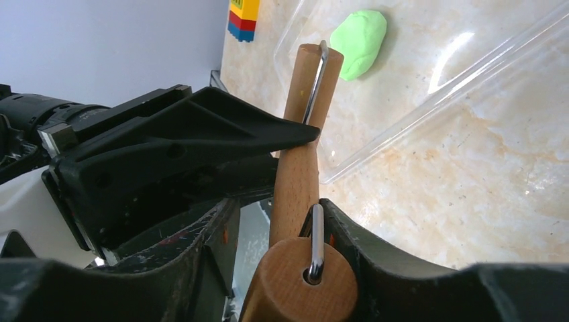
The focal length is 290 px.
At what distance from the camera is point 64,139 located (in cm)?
12.2

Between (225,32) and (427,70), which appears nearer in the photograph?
(427,70)

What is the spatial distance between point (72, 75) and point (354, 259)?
80.1 cm

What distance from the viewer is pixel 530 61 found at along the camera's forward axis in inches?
8.14

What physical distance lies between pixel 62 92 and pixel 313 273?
0.816 meters

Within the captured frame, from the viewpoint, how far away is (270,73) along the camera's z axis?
0.534 metres

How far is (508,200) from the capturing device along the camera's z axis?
23.0 centimetres

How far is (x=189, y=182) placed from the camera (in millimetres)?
175

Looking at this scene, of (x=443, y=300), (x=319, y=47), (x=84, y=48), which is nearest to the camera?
(x=443, y=300)

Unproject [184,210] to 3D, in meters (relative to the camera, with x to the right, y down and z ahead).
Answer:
(-0.054, 0.026, 0.158)

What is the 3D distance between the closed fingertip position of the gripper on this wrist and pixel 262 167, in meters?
0.043

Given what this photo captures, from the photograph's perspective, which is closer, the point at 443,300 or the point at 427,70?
the point at 443,300

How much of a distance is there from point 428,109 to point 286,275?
25.7cm

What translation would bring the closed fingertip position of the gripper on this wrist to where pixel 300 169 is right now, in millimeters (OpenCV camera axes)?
(12, -17, 3)

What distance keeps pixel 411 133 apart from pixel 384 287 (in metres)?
0.275

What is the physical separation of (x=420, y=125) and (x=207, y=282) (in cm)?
26.6

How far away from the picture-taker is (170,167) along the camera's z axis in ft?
0.457

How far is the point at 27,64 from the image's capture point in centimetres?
60.7

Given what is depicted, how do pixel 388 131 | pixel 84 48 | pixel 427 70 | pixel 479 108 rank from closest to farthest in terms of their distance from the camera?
1. pixel 479 108
2. pixel 427 70
3. pixel 388 131
4. pixel 84 48

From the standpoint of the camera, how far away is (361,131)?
14.05 inches

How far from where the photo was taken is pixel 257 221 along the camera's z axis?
653mm

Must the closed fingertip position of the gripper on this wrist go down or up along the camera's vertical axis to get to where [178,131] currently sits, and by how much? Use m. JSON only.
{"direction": "up", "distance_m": 0.038}

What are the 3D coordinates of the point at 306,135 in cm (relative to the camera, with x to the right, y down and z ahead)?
(1.3, -1.6, 16.6)

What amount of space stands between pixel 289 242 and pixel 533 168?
0.734 feet

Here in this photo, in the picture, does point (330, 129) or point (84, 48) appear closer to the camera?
point (330, 129)

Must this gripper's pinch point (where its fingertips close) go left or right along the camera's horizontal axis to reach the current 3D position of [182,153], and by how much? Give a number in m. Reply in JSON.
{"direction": "left", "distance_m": 0.046}

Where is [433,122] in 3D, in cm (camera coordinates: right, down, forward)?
(14.2, -3.9, 27.6)
